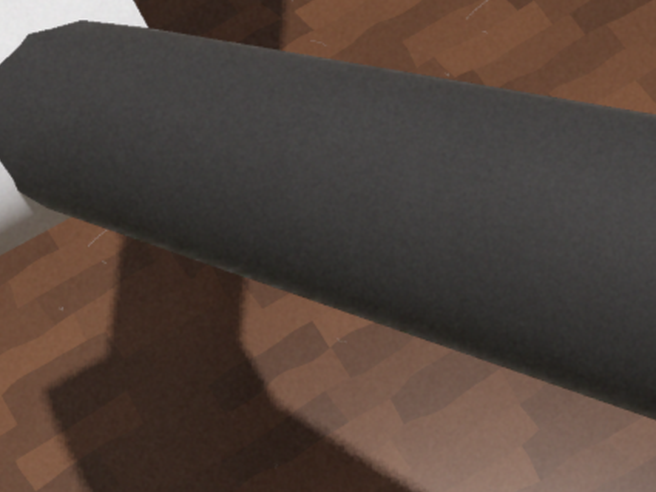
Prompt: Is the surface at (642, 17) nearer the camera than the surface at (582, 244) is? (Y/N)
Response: N

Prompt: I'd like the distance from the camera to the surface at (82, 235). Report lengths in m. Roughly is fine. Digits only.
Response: 0.65

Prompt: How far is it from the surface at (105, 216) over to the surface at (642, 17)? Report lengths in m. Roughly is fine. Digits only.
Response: 0.38

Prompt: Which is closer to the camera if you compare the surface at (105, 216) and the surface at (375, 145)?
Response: surface at (375, 145)

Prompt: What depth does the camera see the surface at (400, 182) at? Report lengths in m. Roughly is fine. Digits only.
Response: 0.26

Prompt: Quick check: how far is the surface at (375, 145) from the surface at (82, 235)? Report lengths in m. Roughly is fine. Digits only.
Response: 0.39

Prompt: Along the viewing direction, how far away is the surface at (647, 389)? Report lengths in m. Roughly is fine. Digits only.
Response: 0.23

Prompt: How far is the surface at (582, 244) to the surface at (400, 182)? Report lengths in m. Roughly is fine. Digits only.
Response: 0.04

